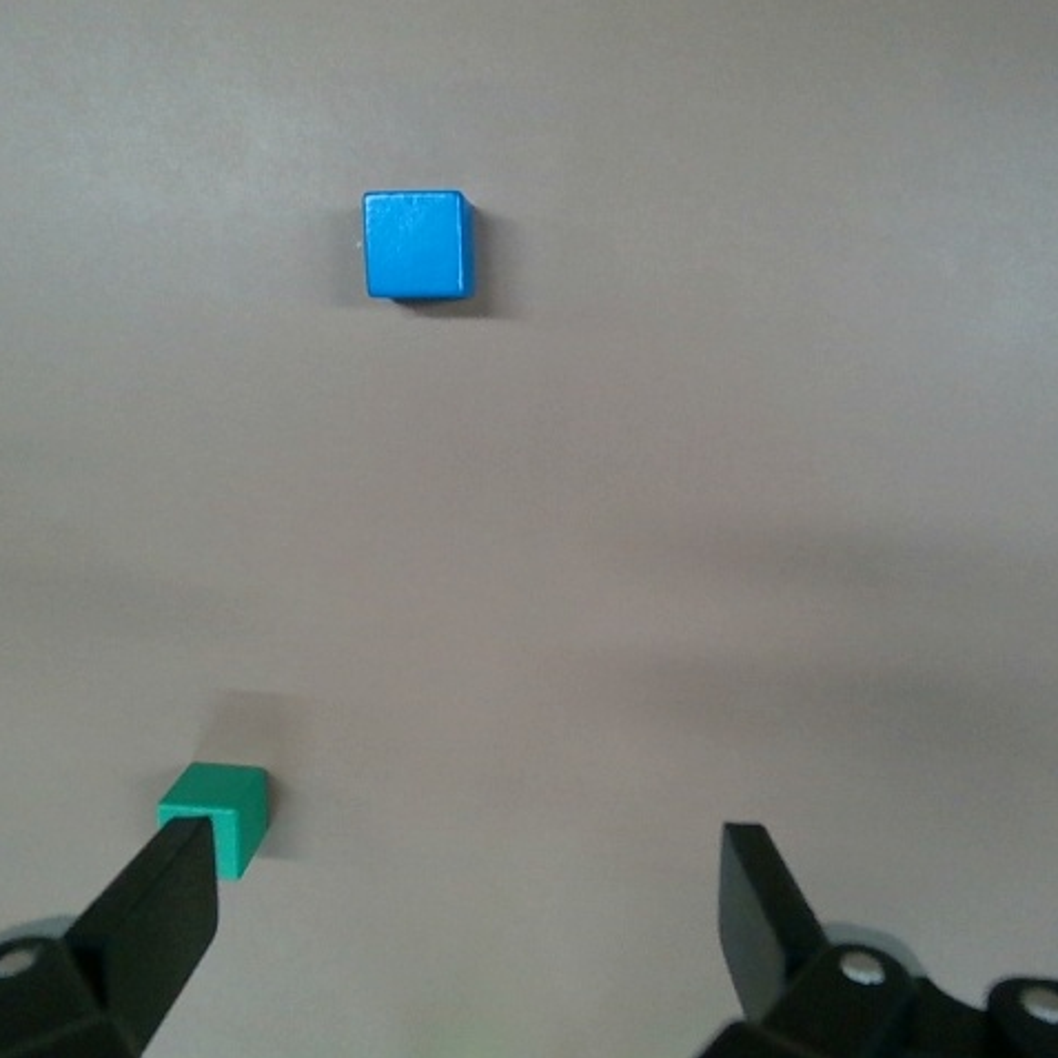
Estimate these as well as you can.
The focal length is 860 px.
In top-left-origin pixel coordinates, would checking whether the y of the green cube at (220, 792) exceeds the y of the blue block at (418, 229) return true?
a: no
b: yes
Answer: b
If the blue block at (418, 229) tows the green cube at (220, 792) behind it, which way is the pair heading in the image, left or right?
a: right
b: left
Answer: a
Suppose the green cube at (220, 792) is dragged straight away from the blue block at (418, 229). Which way does it move in the camera's view, left or right?
a: right
b: left
Answer: b
